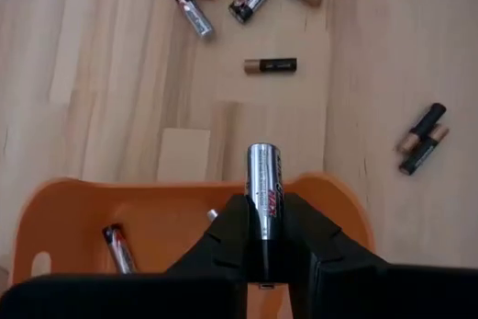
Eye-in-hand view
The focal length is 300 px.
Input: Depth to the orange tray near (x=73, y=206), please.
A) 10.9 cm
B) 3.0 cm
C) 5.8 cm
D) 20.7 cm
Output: D
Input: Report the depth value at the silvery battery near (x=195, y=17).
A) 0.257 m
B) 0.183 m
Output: A
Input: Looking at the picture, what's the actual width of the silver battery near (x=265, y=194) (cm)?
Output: 1.3 cm
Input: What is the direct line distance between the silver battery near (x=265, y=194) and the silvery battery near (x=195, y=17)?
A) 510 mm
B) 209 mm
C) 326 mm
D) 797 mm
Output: B
